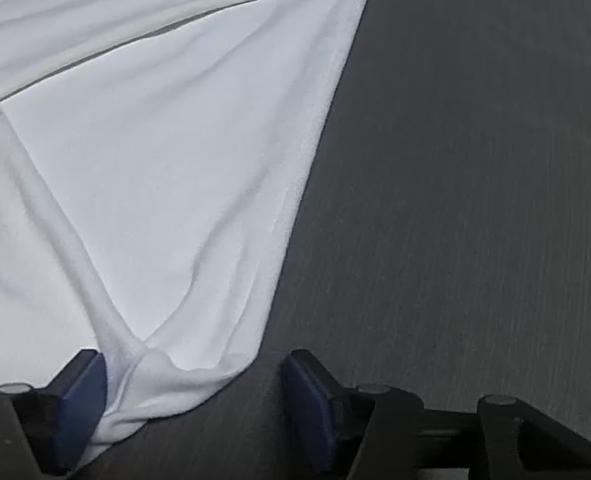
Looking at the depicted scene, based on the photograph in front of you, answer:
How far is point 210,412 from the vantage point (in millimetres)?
151

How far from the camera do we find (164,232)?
18.2 centimetres

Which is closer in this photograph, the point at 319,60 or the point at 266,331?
the point at 266,331

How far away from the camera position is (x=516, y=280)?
7.17 inches

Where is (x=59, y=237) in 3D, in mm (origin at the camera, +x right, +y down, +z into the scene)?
(-76, -1, 177)

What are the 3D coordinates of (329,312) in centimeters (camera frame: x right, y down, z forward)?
(1.0, 2.1, 17.1)

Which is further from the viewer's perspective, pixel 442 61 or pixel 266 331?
pixel 442 61

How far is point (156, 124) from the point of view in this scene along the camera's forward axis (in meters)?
0.209

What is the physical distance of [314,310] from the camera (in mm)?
171

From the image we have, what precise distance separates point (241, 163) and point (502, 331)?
0.338 feet

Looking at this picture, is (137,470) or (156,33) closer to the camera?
(137,470)

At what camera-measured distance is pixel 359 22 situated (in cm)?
25.8

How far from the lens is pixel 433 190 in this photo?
201mm

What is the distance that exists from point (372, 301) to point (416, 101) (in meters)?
0.095

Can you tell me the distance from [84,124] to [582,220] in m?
0.192

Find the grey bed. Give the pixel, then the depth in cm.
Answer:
(537, 157), 21.5 cm

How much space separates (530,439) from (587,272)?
0.120m

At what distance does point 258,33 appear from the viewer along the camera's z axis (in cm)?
24.2
